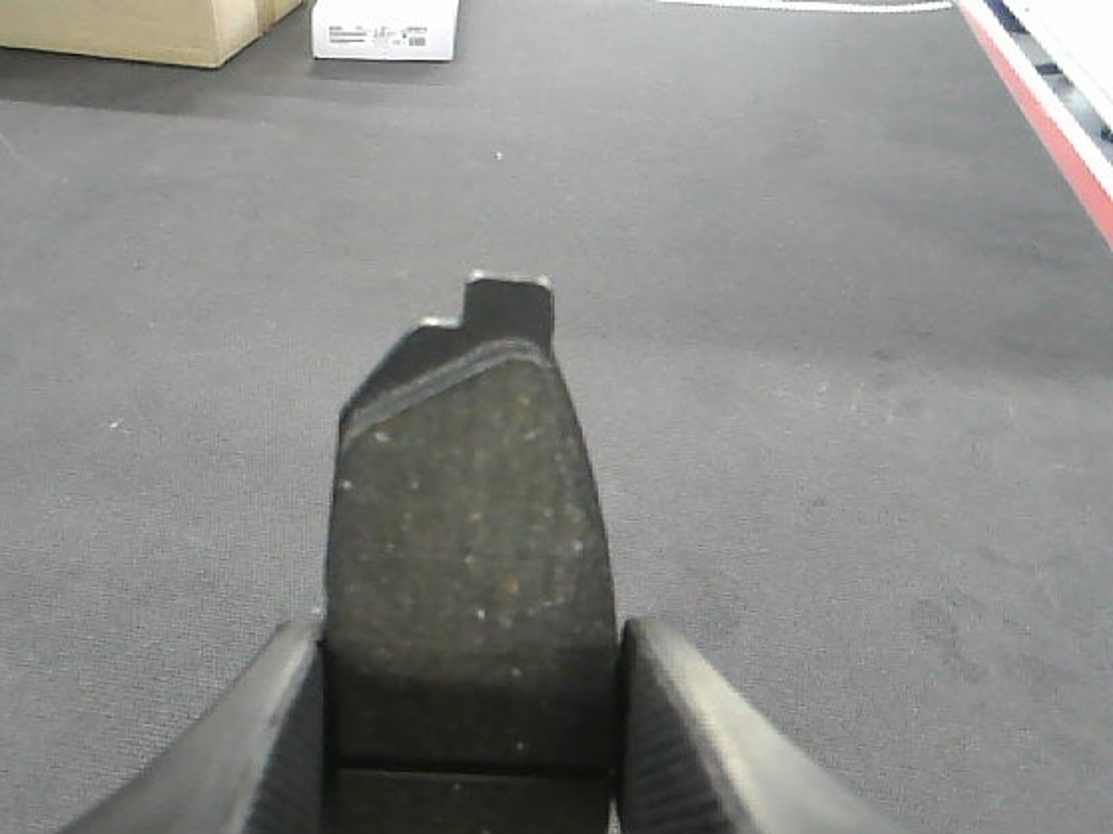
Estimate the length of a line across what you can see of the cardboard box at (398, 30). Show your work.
Real span: about 13.9 cm
Edge pixels: (312, 30), (455, 30)
Span in pixels = 455 - 312 = 143 px
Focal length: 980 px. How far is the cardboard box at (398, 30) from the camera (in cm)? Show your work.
Distance from the camera = focal length * real span / span in pixels = 980 * 13.9 / 143 = 95.3 cm
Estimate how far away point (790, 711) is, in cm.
39.8
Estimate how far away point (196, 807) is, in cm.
7.7
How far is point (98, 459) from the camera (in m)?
0.511
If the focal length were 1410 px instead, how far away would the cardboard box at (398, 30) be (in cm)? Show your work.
Distance from the camera = focal length * real span / span in pixels = 1410 * 13.9 / 143 = 137.1 cm
